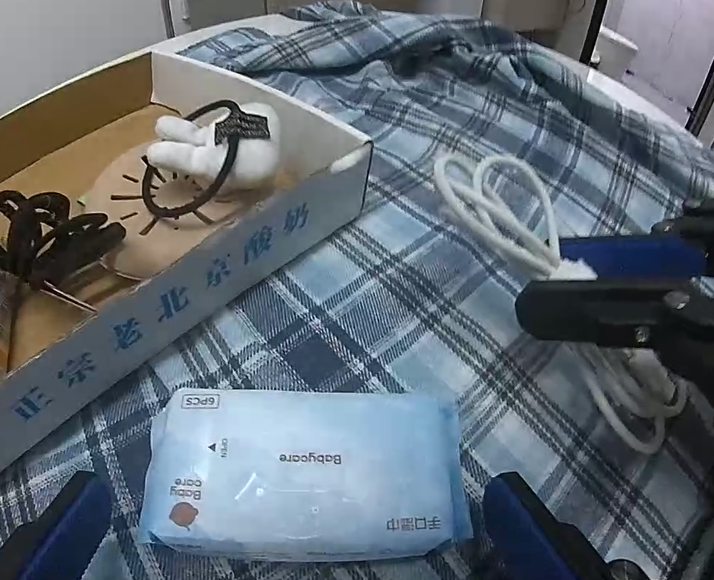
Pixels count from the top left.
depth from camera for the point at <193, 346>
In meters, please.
It's 0.153 m away.

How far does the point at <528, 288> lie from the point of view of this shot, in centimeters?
Its depth is about 12.7 cm.

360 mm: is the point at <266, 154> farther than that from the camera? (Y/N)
N

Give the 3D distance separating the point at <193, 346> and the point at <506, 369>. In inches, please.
Just about 4.5 in.

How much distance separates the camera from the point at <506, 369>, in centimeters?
Depth: 16.1 cm.

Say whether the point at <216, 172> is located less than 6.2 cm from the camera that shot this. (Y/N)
N

